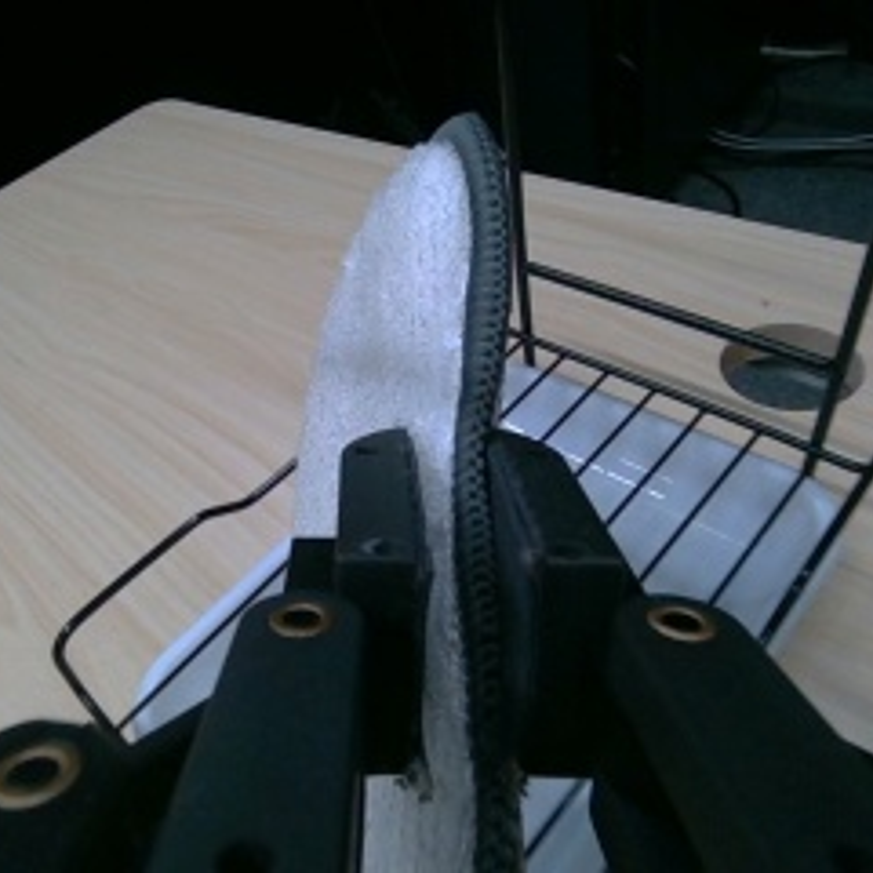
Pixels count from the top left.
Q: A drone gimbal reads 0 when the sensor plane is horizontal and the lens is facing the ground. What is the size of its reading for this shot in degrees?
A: 44 deg
